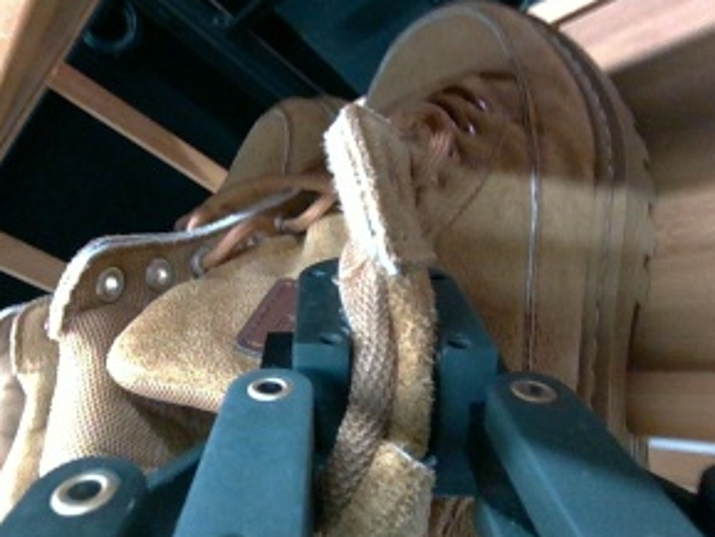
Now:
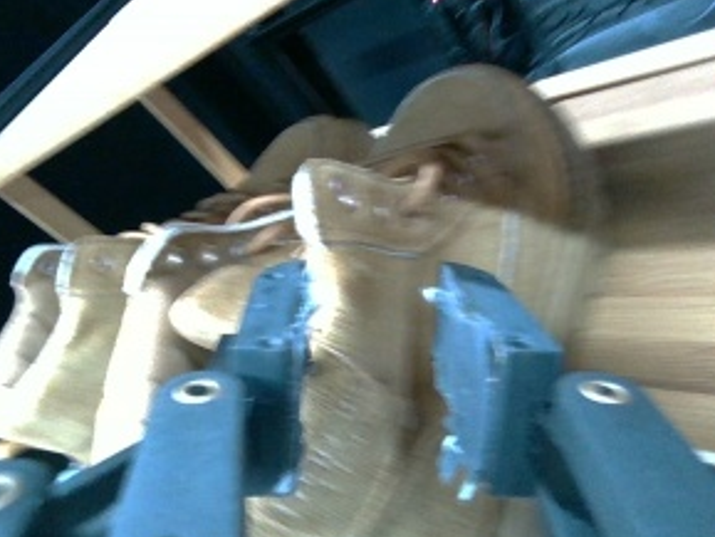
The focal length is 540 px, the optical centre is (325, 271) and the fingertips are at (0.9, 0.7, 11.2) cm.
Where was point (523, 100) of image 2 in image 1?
[524, 28]
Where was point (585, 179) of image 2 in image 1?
[610, 116]
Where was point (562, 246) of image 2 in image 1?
[602, 202]
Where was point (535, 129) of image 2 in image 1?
[545, 60]
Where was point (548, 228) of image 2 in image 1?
[582, 183]
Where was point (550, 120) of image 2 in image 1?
[560, 45]
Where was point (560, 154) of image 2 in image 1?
[581, 85]
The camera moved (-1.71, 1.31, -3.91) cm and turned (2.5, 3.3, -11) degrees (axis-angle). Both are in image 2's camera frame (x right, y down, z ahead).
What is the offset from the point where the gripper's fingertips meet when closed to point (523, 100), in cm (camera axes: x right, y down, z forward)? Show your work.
Match in image 1: (524, 28)
Lens distortion: small
Corrected for the turn = (524, 28) rotated by (-2.5, -3.3, 11) degrees = (525, 98)
Shift in x = 525 − 523 = 2 px, too small to triangulate
Depth by eye ≈ 23.5 cm
Right of the camera = (x − centre x) × depth / focal length = (523 − 325) × 23.5 / 540 = 8.6 cm
Down from the camera = (y − centre y) × depth / focal length = (100 − 271) × 23.5 / 540 = -7.4 cm
From the fingertips = (right, down, depth) − fingertips = (8.6, -7.4, 23.5) − (0.9, 0.7, 11.2) = (7.7, -8.1, 12.3) cm
Would closing now pinch that exact spot? no
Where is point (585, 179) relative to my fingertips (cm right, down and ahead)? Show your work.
Match in image 1: (610, 116)
Lens distortion: small
Corrected for the turn = (610, 116) rotated by (-2.5, -3.3, 11) degrees = (590, 197)
Shift in y = 197 − 179 = 18 px
Pixels from centre = 197 − 271 = -74 px
Depth = (focal length × move down − pixels from centre × move ahead) / shift = (540 × 1.31 − (-74) × (-3.91)) / 18 = (707.4 − 289.34) / 18 = 418.06 / 18 = 23.2 cm
Right of the camera = (x − centre x) × depth / focal length = (585 − 325) × 23.2 / 540 = 11.2 cm
Down from the camera = (y − centre y) × depth / focal length = (179 − 271) × 23.2 / 540 = -4.0 cm
From the fingertips = (right, down, depth) − fingertips = (11.2, -4.0, 23.2) − (0.9, 0.7, 11.2) = (10.3, -4.7, 12.0) cm
Would closing now pinch that exact spot? no
